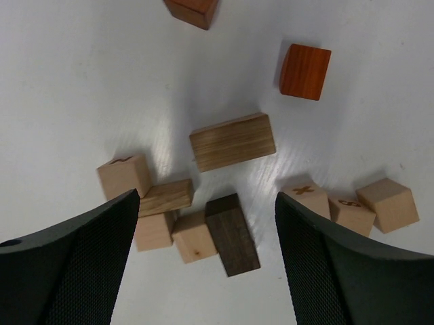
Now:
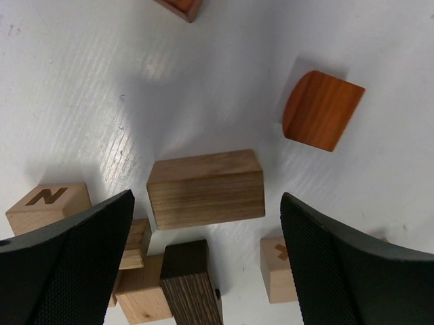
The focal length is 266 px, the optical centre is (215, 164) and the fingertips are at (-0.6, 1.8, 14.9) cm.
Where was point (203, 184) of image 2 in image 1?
[228, 130]
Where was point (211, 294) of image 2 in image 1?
[245, 227]
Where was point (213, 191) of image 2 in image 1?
[236, 134]
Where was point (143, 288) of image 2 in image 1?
[192, 226]
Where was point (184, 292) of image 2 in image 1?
[224, 227]
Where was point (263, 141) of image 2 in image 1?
[268, 102]
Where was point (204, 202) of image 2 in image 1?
[231, 145]
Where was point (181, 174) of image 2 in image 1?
[212, 128]
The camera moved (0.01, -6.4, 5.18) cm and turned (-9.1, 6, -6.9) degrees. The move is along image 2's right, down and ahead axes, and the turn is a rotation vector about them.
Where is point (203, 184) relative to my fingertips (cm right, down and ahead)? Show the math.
In image 1: (228, 130)
Lens distortion: small
With the camera's turn undone = (228, 130) rotated by (9.1, -6, 6.9) degrees = (207, 86)
Parallax in y = 86 − 184 = -98 px
Pixels from centre = 86 − 164 = -78 px
Depth = (focal length × move down − pixels from centre × move ahead) ÷ parallax = (266 × (-6.4) − (-78) × 5.18) ÷ (-98) = (-1702.4 − (-404.04)) ÷ (-98) = -1298.36 ÷ (-98) = 13.2 cm
Right of the camera = (x − centre x) × depth ÷ focal length = (203 − 215) × 13.2 ÷ 266 = -0.6 cm
Down from the camera = (y − centre y) × depth ÷ focal length = (184 − 164) × 13.2 ÷ 266 = 1.0 cm
From the fingertips = (right, down, depth) − fingertips = (-0.6, 1.0, 13.2) − (-0.6, 1.8, 14.9) = (0.0, -0.8, -1.7) cm
Would the fingertips close on that exact spot? maybe
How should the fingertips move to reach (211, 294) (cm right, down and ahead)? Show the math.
In image 1: (245, 227)
Lens distortion: small
With the camera's turn undone = (245, 227) rotated by (9.1, -6, 6.9) degrees = (212, 185)
Parallax in y = 185 − 294 = -109 px
Pixels from centre = 185 − 164 = 21 px
Depth = (focal length × move down − pixels from centre × move ahead) ÷ parallax = (266 × (-6.4) − 21 × 5.18) ÷ (-109) = (-1702.4 − 108.78) ÷ (-109) = -1811.18 ÷ (-109) = 16.6 cm
Right of the camera = (x − centre x) × depth ÷ focal length = (211 − 215) × 16.6 ÷ 266 = -0.2 cm
Down from the camera = (y − centre y) × depth ÷ focal length = (294 − 164) × 16.6 ÷ 266 = 8.1 cm
From the fingertips = (right, down, depth) − fingertips = (-0.2, 8.1, 16.6) − (-0.6, 1.8, 14.9) = (0.4, 6.3, 1.7) cm
Would the fingertips close on that exact spot? no
